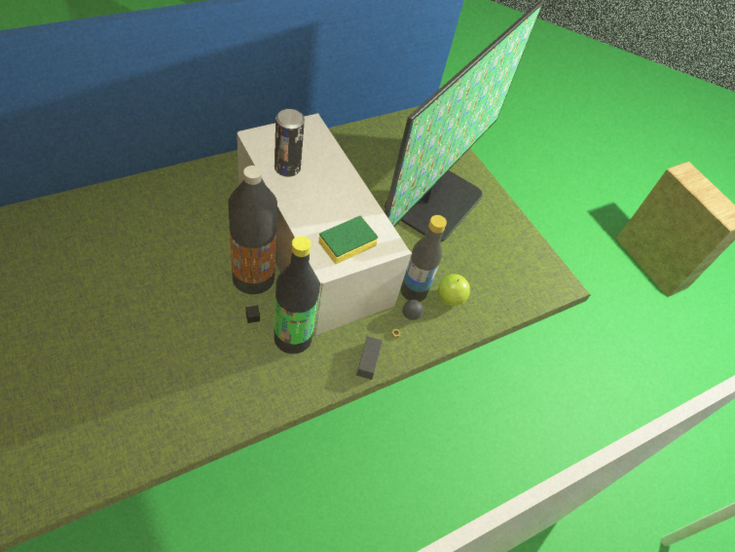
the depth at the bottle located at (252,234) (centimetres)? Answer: 113.2 centimeters
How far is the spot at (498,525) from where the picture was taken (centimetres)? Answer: 81.6 centimeters
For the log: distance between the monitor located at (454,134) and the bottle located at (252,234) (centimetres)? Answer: 48.5 centimeters
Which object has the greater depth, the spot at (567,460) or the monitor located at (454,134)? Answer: The spot at (567,460)
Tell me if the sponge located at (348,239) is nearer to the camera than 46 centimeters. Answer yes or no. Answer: No
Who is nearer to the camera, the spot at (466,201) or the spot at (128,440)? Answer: The spot at (128,440)
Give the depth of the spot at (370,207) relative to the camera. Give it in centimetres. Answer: 122.9 centimeters
